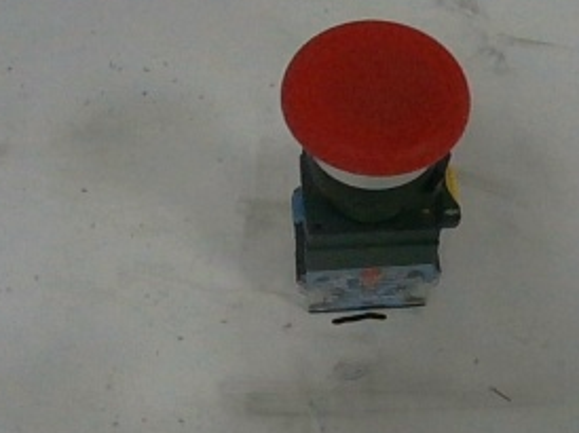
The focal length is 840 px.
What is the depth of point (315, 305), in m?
0.226
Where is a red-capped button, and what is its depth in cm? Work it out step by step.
Pixel: (375, 98)
Opposite edges: (282, 98), (470, 98)
Apparent size = 470 − 282 = 188 px
Physical size ≈ 3.8 cm
Depth = focal length × physical size ÷ apparent size = 840 × 3.8 ÷ 188 = 17.0 cm
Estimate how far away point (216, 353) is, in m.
0.223
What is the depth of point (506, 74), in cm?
27.2
